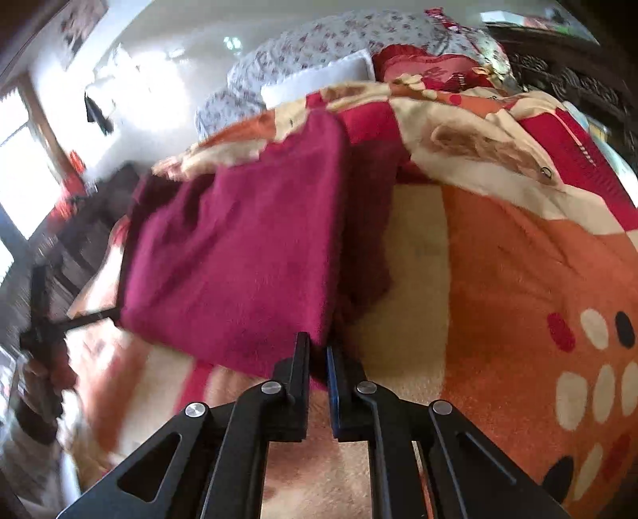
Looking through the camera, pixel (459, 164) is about 19.4 cm away.
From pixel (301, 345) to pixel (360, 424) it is 4.6 cm.
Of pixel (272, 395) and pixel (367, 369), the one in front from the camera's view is pixel (272, 395).
